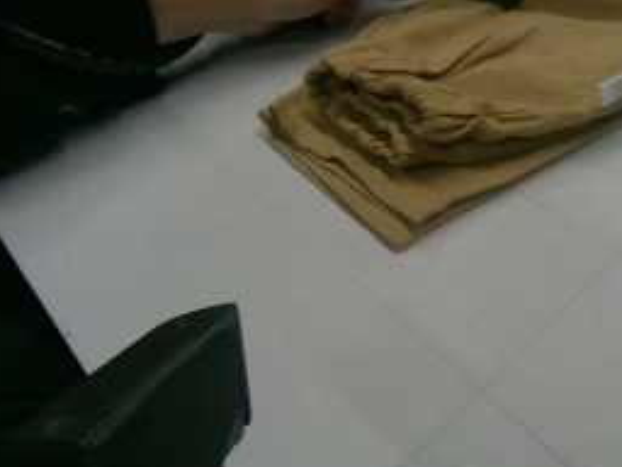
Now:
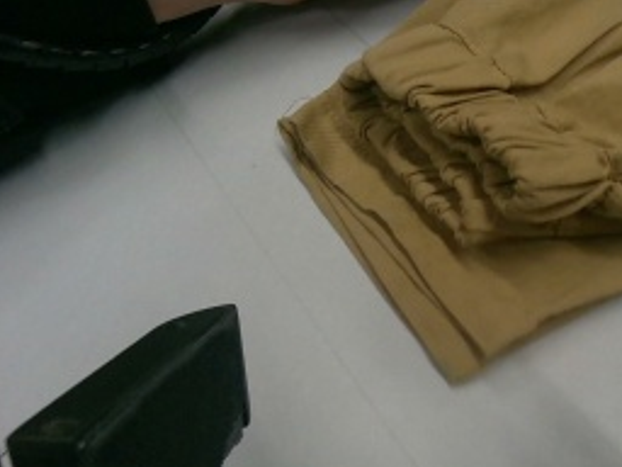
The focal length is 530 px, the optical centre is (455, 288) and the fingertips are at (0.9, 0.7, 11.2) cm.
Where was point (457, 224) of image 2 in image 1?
[390, 154]
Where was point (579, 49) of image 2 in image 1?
[461, 54]
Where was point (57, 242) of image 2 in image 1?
[85, 205]
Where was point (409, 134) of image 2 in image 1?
[354, 107]
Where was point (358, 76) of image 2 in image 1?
[318, 69]
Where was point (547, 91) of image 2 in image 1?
[443, 79]
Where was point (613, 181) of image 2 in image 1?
[484, 116]
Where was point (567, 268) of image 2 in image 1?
[463, 178]
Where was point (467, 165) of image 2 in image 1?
[394, 116]
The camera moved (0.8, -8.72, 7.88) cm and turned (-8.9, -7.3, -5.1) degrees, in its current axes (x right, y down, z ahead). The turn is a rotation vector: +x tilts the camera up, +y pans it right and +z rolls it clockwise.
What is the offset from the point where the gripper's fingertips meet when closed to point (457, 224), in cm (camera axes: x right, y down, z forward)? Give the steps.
Same point in image 1: (390, 154)
Lens distortion: small
Corrected for the turn = (390, 154) rotated by (8.9, 7.3, 5.1) degrees = (473, 61)
Parallax in y = 61 − 224 = -163 px
Pixels from centre = 61 − 288 = -227 px
Depth = (focal length × move down − pixels from centre × move ahead) / parallax = (530 × (-8.72) − (-227) × 7.88) / (-163) = (-4621.6 − (-1788.76)) / (-163) = -2832.84 / (-163) = 17.4 cm
Right of the camera = (x − centre x) × depth / focal length = (457 − 455) × 17.4 / 530 = 0.1 cm
Down from the camera = (y − centre y) × depth / focal length = (224 − 288) × 17.4 / 530 = -2.1 cm
From the fingertips = (right, down, depth) − fingertips = (0.1, -2.1, 17.4) − (0.9, 0.7, 11.2) = (-0.8, -2.8, 6.2) cm
Would the fingertips close on that exact spot? no
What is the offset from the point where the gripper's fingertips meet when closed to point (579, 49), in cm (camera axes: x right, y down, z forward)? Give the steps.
Same point in image 1: (461, 54)
Lens distortion: small
Corrected for the turn = (461, 54) rotated by (8.9, 7.3, 5.1) degrees = (560, -52)
Parallax in y = -52 − 49 = -101 px
Pixels from centre = -52 − 288 = -340 px
Depth = (focal length × move down − pixels from centre × move ahead) / parallax = (530 × (-8.72) − (-340) × 7.88) / (-101) = (-4621.6 − (-2679.2)) / (-101) = -1942.4 / (-101) = 19.2 cm
Right of the camera = (x − centre x) × depth / focal length = (579 − 455) × 19.2 / 530 = 4.5 cm
Down from the camera = (y − centre y) × depth / focal length = (49 − 288) × 19.2 / 530 = -8.7 cm
From the fingertips = (right, down, depth) − fingertips = (4.5, -8.7, 19.2) − (0.9, 0.7, 11.2) = (3.6, -9.4, 8.0) cm
Would the fingertips close on that exact spot? no
